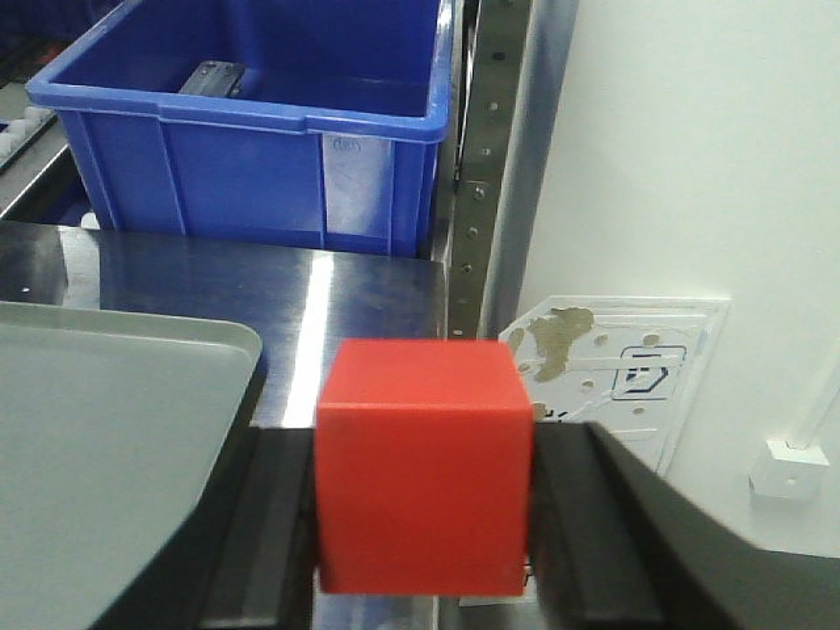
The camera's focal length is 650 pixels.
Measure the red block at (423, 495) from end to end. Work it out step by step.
True size ≈ 4.2 cm
Opposite edges: (422, 594), (425, 341)
Size in pixels = √((425 − 422)² + (594 − 341)²) = 253 px
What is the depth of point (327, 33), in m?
0.924
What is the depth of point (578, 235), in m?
0.835
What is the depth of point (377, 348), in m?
0.121
